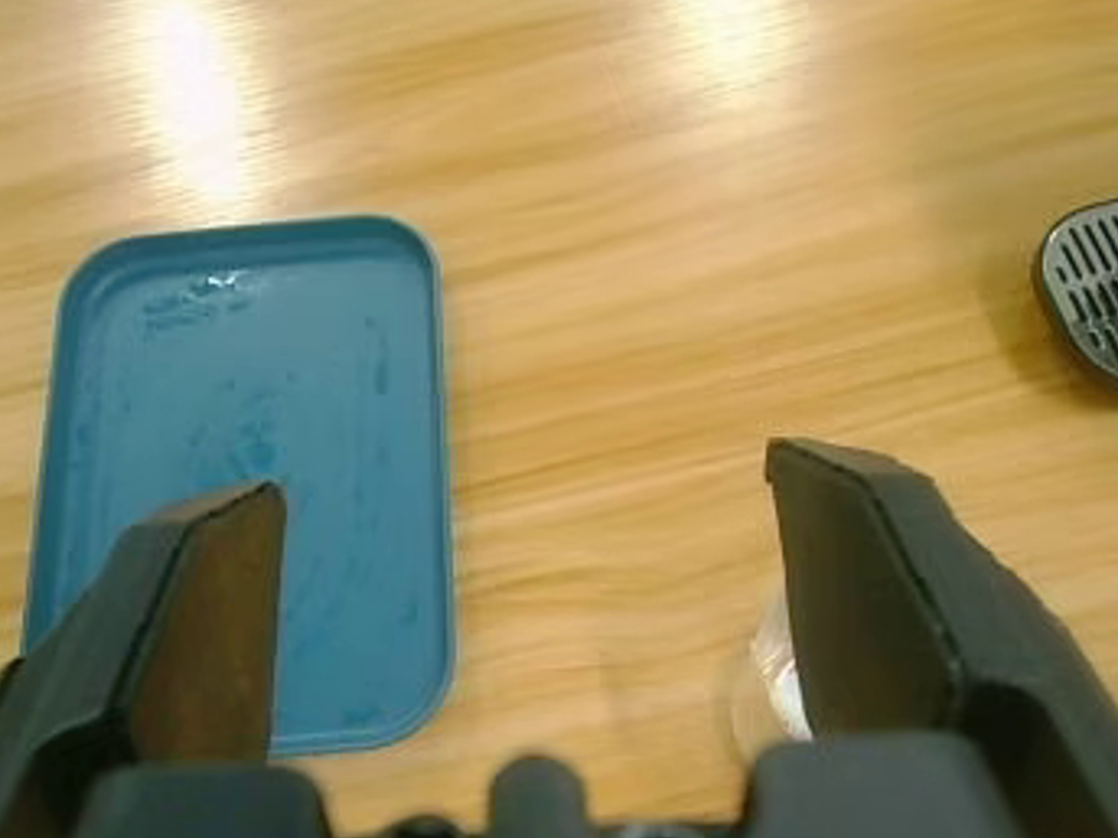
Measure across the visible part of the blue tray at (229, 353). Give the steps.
Physical span ≈ 17.2 cm
Edges: (40, 484), (448, 484)
Span in pixels = 448 − 40 = 408 px
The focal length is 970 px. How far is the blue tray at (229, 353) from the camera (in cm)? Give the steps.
Depth = focal length × physical span / span in pixels = 970 × 17.2 / 408 = 40.9 cm
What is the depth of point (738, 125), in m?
0.445
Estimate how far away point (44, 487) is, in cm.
40.0
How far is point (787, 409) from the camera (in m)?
0.398
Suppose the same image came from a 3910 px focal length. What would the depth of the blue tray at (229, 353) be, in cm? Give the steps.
Depth = focal length × physical span / span in pixels = 3910 × 17.2 / 408 = 164.8 cm
